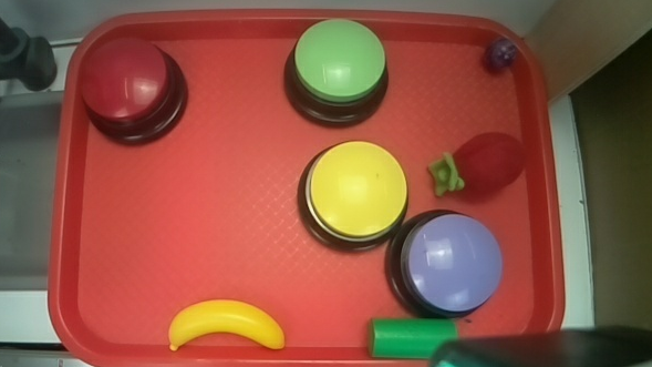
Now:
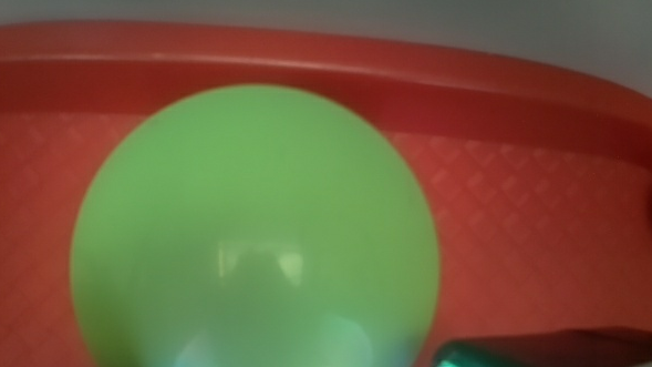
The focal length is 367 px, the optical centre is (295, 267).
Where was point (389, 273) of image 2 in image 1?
[371, 58]
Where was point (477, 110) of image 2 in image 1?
[402, 29]
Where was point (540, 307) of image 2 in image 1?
[432, 92]
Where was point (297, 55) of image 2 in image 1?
[343, 15]
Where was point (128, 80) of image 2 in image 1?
[293, 26]
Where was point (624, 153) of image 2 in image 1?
[465, 41]
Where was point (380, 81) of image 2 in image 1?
[369, 21]
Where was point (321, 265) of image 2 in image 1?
[355, 56]
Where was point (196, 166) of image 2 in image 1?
[323, 37]
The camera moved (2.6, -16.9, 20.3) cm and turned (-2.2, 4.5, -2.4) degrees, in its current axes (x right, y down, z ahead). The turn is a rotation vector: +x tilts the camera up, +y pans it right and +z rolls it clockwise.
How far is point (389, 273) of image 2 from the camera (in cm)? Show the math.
Match in image 1: (371, 58)
Lens distortion: small
With the camera's turn undone = (371, 58) rotated by (2.2, -4.5, 2.4) degrees = (352, 45)
Shift in y = 45 - 273 = -228 px
Pixels from centre = 45 - 267 = -222 px
Depth = (focal length * move down - pixels from centre * move ahead) / shift = (367 * (-16.9) - (-222) * 20.3) / (-228) = (-6202.3 - (-4506.6)) / (-228) = -1695.7 / (-228) = 7.4 cm
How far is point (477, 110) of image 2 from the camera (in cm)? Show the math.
Match in image 1: (402, 29)
Lens distortion: too large to triangulate
Depth by eye: about 9.9 cm
